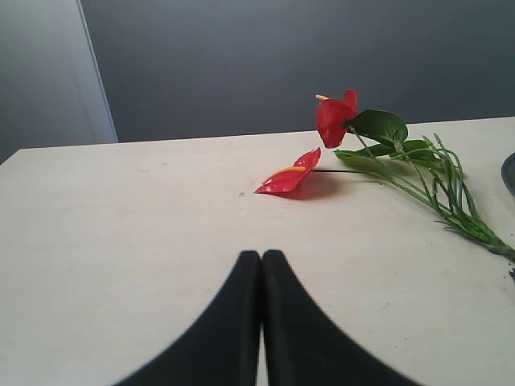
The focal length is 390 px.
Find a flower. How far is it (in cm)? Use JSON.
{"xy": [283, 181], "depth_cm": 52.9}
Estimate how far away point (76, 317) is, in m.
0.369
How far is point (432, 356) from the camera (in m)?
0.310
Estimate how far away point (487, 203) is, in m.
0.489
